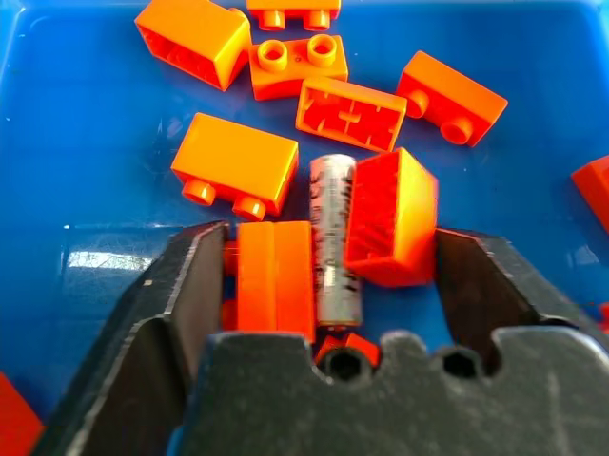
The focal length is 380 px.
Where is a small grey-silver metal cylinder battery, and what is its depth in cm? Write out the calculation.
Pixel: (335, 237)
Edges: (331, 155), (338, 326)
Size in pixels = √((338 - 331)² + (326 - 155)²) = 171 px
Actual size ≈ 4.5 cm
Distance from the camera = focal length · actual size / size in pixels = 380 · 4.5 / 171 = 10.0 cm
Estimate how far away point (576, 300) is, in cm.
9.7
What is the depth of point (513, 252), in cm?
7.5
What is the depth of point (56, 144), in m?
0.12
